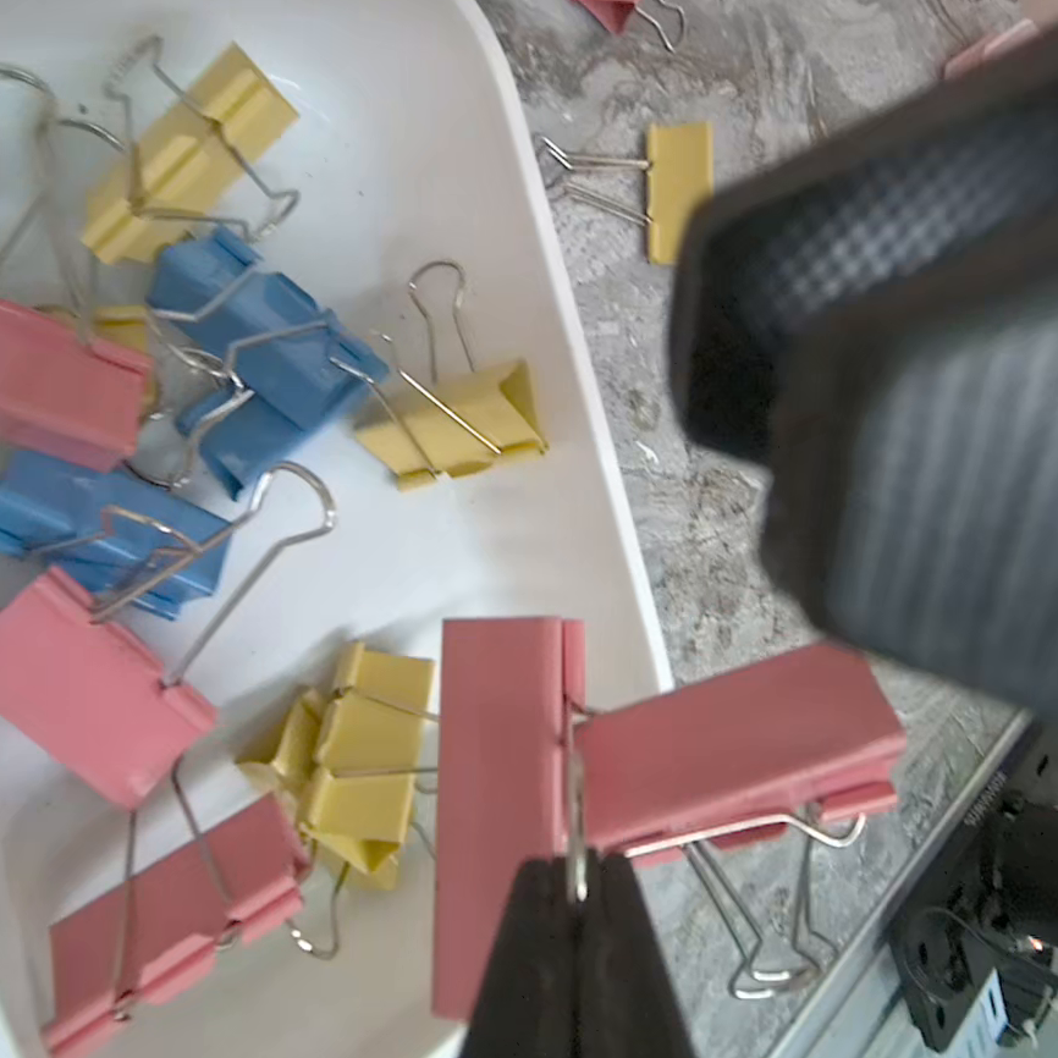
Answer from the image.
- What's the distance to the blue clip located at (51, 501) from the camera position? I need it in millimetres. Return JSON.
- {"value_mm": 178}
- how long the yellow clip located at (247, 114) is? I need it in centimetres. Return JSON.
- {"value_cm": 5.5}
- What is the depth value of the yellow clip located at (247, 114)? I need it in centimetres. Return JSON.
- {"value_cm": 18.5}
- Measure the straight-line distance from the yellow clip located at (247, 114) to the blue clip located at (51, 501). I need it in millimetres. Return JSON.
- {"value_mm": 90}
